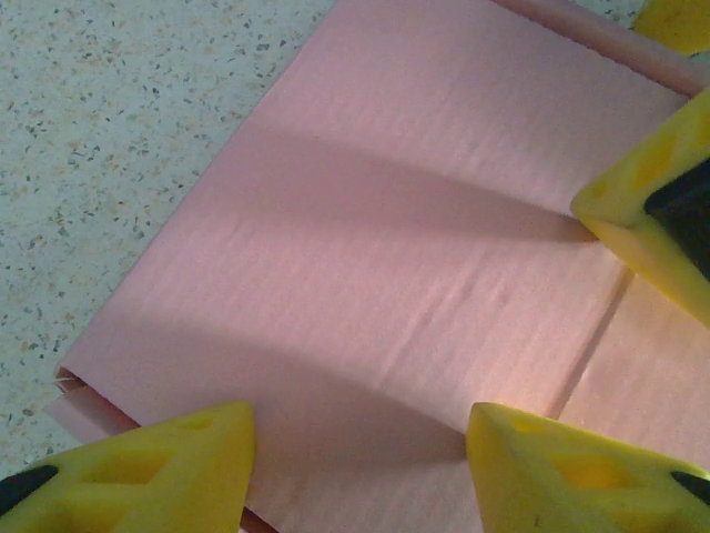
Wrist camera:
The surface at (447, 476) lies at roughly 9.2 cm from the camera.
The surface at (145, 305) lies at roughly 10.0 cm from the camera.
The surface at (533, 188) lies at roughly 10.4 cm from the camera.
